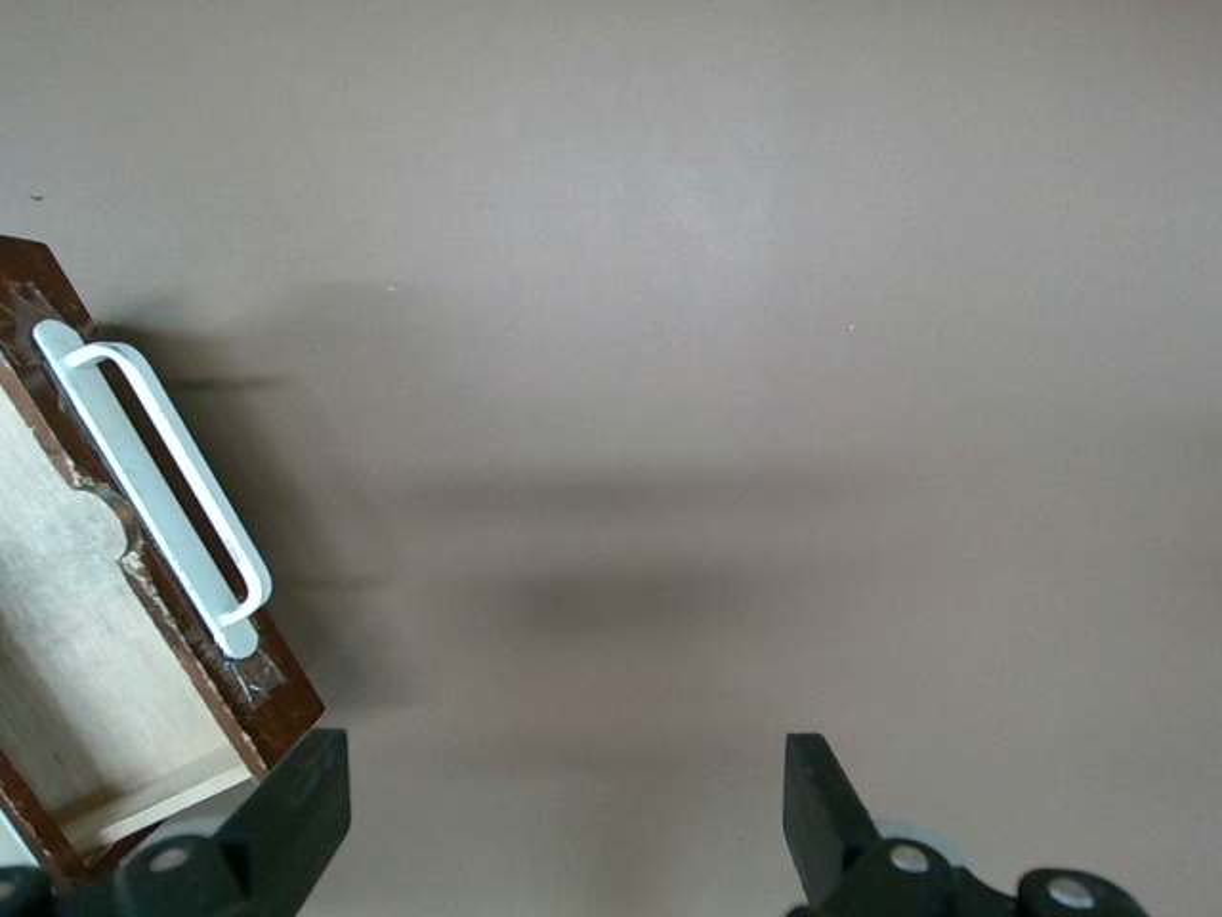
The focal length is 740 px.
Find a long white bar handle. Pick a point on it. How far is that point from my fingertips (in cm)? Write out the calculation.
Where the fingertips would meet: at (561, 706), depth ≈ 16.3 cm
Long white bar handle: at (73, 362), depth ≈ 38.6 cm
Forward = object depth − fingertip depth = 38.6 − 16.3 = 22.3 cm
Right of the fingertips ≈ -27.3 cm
Down from the fingertips ≈ -10.9 cm
Distance = √(forward² + right² + down²) = √(22.3² + (-27.3)² + (-10.9)²) = 36.9 cm
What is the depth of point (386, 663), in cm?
58.9
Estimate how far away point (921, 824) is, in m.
0.60
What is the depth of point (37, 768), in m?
0.47
